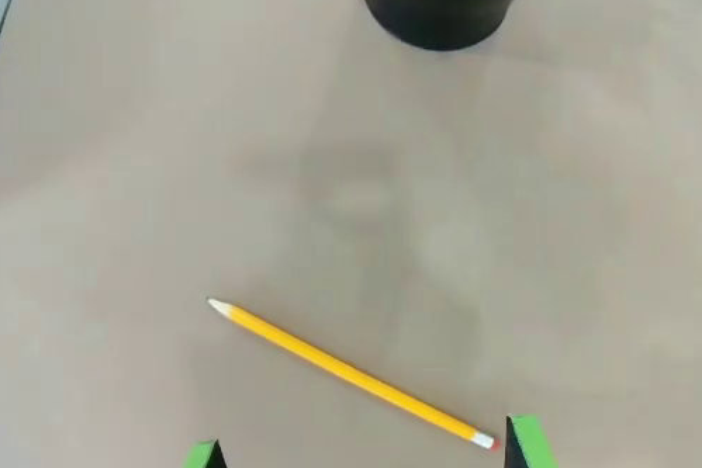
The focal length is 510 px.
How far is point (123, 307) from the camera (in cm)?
27.8
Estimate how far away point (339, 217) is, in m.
0.268
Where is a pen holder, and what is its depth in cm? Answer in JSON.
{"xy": [435, 4], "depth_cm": 19.5}
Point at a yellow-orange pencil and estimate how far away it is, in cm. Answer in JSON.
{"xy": [235, 314], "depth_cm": 27.3}
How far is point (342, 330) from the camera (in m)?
0.278
